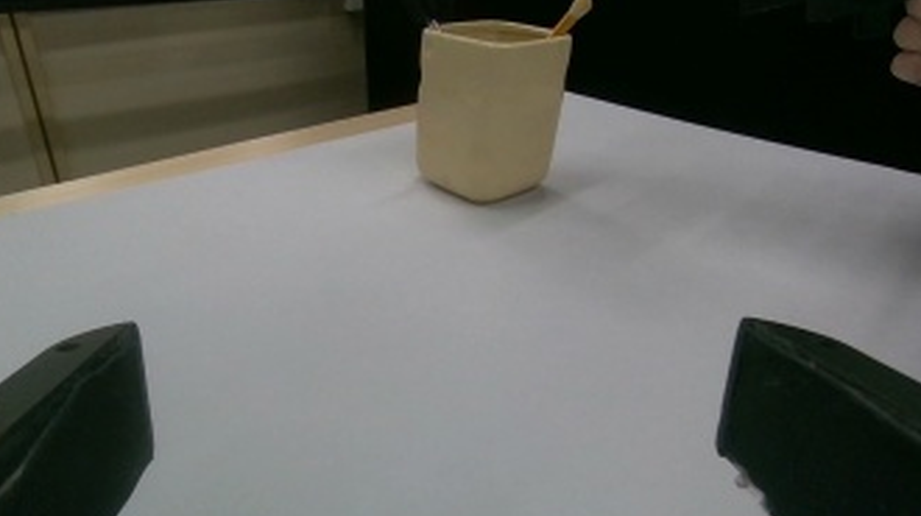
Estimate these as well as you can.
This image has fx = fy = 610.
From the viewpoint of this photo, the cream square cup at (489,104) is 0.393 m away.
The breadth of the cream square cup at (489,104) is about 0.097 m.
